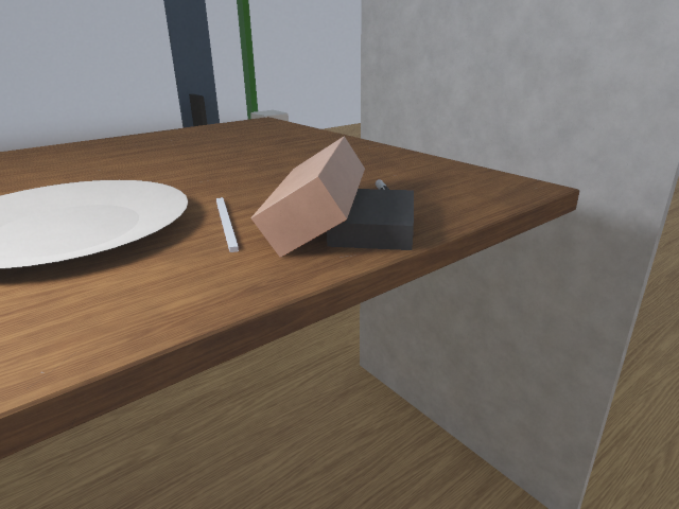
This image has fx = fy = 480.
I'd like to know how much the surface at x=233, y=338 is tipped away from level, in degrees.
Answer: 90
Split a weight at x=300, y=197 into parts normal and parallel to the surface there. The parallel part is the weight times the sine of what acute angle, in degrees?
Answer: 90
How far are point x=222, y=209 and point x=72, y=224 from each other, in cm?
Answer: 16.0
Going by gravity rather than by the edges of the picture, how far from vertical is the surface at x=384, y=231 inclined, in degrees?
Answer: 0
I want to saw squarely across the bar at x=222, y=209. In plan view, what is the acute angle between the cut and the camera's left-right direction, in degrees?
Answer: 17
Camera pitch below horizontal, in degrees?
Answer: 25
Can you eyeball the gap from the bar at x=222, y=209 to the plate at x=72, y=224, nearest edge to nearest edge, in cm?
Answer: 3.6
